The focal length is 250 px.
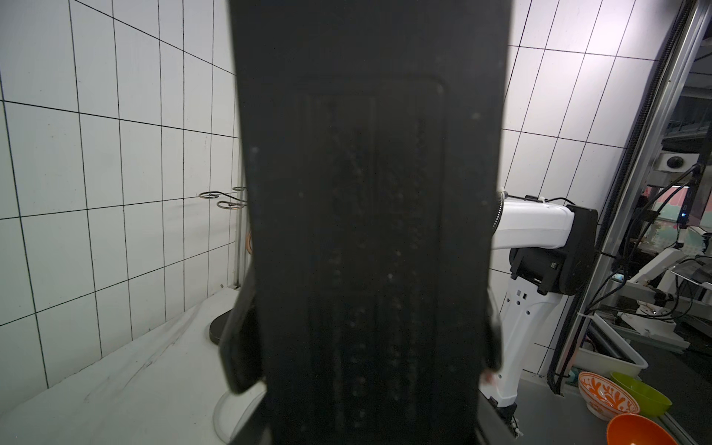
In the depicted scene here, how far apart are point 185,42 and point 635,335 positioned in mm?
1502

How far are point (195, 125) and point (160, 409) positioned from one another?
22.82 inches

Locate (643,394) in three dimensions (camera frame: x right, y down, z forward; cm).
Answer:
(73.7, 42.9, 66.5)

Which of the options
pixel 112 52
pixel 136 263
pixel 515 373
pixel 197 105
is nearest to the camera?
pixel 515 373

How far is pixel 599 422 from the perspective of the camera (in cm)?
59.2

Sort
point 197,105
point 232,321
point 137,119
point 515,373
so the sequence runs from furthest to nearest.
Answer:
point 197,105 > point 137,119 > point 515,373 > point 232,321

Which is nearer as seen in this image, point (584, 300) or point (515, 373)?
point (515, 373)

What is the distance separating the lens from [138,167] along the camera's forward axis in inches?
21.11

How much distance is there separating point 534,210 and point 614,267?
0.466 meters

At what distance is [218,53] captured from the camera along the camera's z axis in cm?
64.9

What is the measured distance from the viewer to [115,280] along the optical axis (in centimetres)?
53.9

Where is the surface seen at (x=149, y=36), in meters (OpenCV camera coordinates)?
(-0.443, -0.353, 0.503)

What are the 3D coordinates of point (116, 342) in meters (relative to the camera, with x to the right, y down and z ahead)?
(-0.567, 0.250, 0.562)

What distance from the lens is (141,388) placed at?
0.467 meters

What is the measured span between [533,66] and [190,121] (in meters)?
0.877

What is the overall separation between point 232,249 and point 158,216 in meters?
0.275

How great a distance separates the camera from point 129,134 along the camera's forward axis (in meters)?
0.508

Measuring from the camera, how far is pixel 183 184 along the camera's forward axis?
637 mm

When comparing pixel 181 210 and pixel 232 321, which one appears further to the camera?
pixel 181 210

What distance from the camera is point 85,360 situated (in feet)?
1.671

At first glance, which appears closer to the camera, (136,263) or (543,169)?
(136,263)

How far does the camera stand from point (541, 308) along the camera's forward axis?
1.241 feet

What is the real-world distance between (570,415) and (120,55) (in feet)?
3.943
